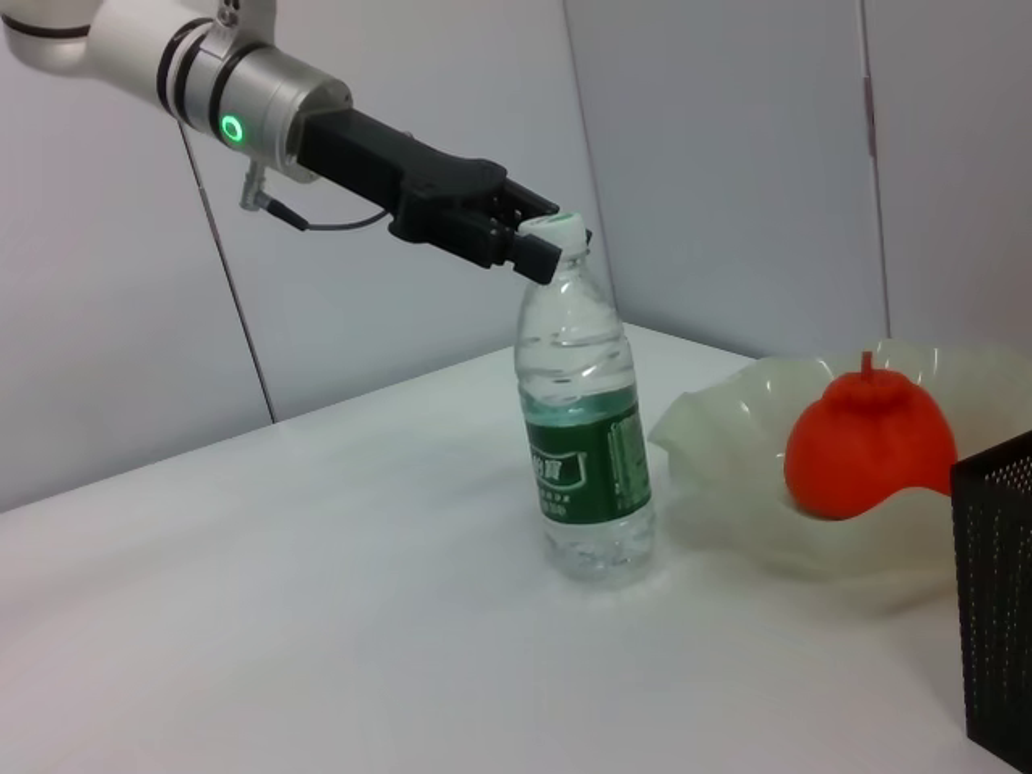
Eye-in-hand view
will need to grip the bottle, how wide is it
Best guess: 5.8 centimeters.
what is distance of the bottle to the camera
The depth is 47.2 centimeters.
Sanity check: how long is the bottle really?
About 19.1 centimeters.
